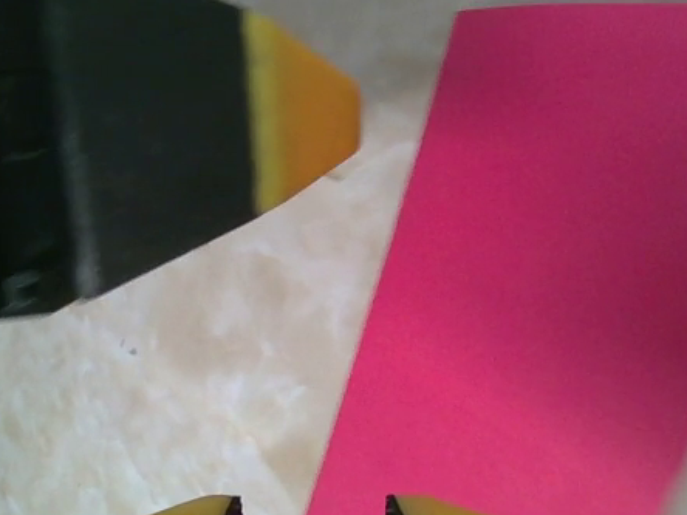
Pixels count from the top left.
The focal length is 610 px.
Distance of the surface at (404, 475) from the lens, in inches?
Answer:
7.2 in.
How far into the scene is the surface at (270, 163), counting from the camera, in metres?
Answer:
0.112 m.
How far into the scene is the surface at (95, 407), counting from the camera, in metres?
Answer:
0.291 m.
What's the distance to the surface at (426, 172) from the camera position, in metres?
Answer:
0.191 m.
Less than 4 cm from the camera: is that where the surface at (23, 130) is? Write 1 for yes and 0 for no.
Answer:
0
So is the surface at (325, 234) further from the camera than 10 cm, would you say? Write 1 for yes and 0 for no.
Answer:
1
